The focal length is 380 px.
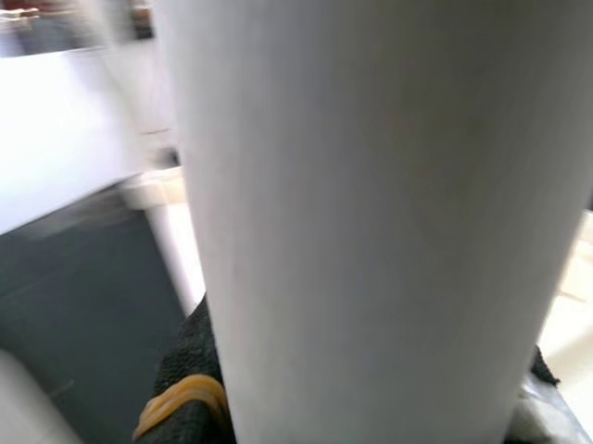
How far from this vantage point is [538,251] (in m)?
0.050

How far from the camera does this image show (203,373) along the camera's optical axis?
67 millimetres

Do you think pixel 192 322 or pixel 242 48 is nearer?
pixel 242 48

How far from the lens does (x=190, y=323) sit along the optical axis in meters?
0.073

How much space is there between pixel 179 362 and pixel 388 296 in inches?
1.60

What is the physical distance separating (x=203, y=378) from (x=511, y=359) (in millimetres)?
51

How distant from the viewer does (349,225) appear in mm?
47

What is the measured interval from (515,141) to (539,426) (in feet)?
0.162

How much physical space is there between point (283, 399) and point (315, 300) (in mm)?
22

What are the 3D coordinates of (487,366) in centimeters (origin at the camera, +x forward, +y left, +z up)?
(5.6, -2.9, -2.3)

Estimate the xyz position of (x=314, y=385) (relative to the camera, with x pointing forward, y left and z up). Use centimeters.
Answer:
(5.9, -0.3, -2.7)

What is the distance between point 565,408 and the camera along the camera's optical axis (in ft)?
0.206

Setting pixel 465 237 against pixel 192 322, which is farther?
pixel 192 322

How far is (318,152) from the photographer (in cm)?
4.5

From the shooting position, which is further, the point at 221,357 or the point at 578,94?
the point at 221,357

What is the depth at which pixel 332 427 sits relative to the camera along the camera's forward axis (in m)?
0.062

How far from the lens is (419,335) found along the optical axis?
52 mm

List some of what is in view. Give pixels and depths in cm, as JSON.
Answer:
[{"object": "leg", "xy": [371, 213], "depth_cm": 4.6}]
